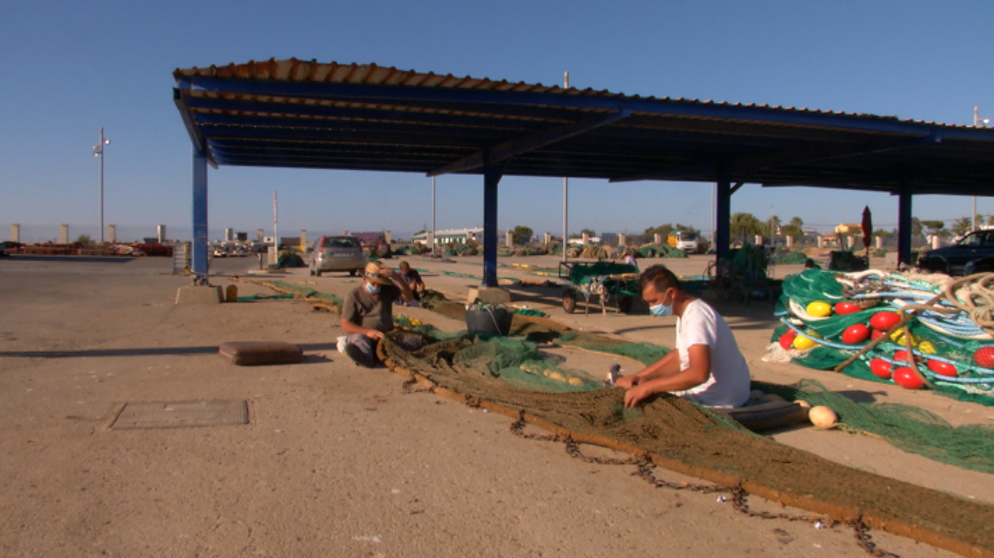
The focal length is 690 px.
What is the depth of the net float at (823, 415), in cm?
569.9
